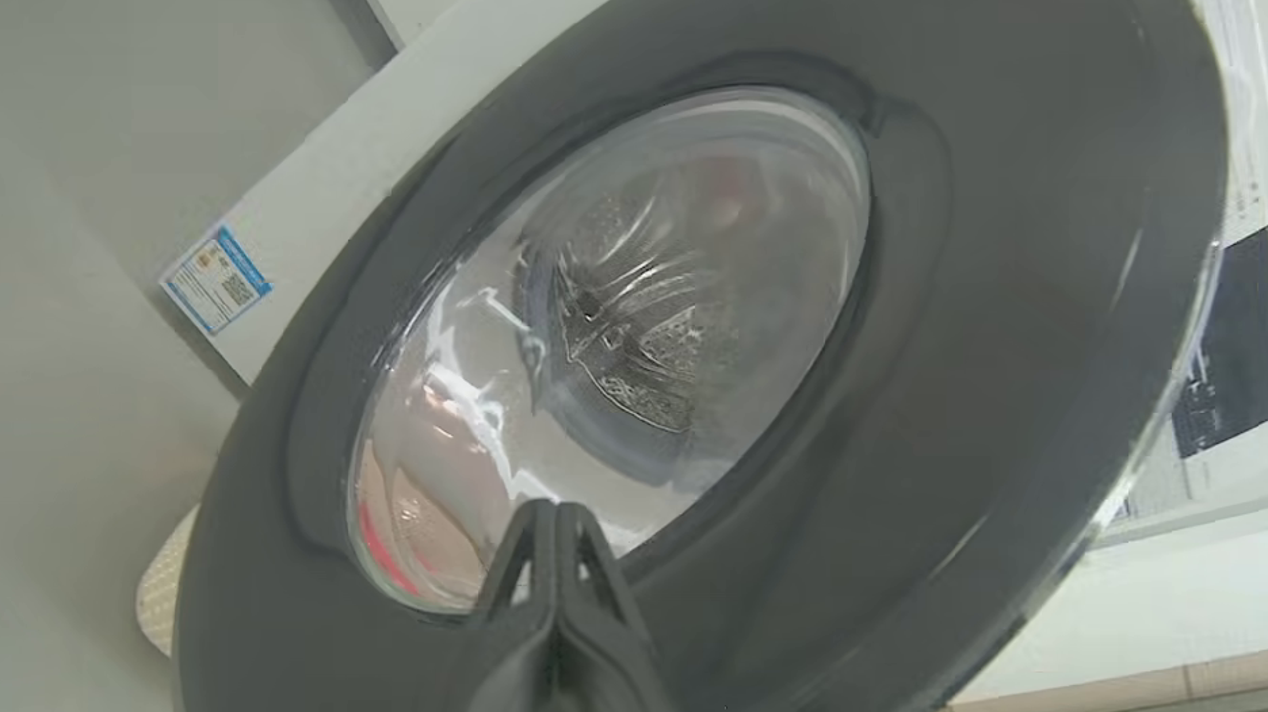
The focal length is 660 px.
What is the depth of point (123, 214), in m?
0.589
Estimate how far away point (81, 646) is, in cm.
46.5
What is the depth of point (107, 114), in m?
0.597
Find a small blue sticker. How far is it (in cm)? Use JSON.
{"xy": [216, 279], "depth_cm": 58.8}
